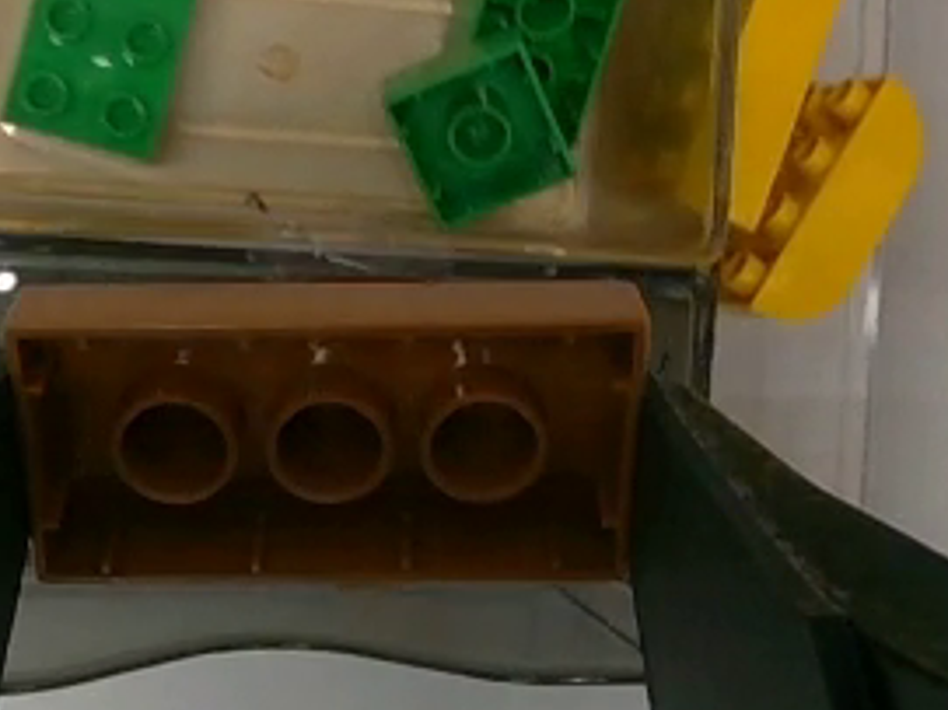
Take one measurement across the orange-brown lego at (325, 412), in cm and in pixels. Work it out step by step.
Physical span ~ 3.1 cm
Edges: (325, 285), (325, 578)
Span in the image = 578 - 285 = 293 px
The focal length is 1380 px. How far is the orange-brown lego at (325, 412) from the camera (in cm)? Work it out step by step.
Distance = focal length * physical span / span in the image = 1380 * 3.1 / 293 = 14.6 cm
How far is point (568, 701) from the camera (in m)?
0.33
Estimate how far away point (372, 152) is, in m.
0.31
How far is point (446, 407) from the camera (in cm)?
13.4
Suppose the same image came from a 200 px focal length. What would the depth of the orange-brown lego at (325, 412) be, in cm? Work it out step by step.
Distance = focal length * physical span / span in the image = 200 * 3.1 / 293 = 2.1 cm
